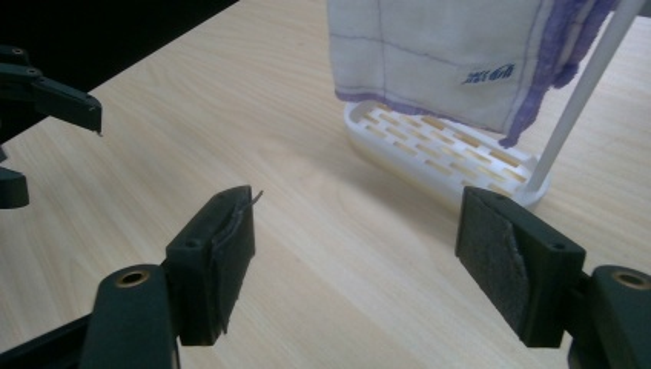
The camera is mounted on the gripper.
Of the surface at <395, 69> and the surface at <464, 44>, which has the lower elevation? surface at <395, 69>
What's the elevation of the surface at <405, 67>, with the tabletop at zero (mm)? 97
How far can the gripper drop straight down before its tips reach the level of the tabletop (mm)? 123
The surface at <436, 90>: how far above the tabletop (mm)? 88
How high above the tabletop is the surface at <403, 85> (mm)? 84
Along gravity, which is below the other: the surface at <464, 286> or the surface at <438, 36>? surface at <464, 286>
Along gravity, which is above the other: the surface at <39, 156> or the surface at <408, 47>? surface at <408, 47>
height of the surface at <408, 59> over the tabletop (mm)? 102
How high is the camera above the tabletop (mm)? 217
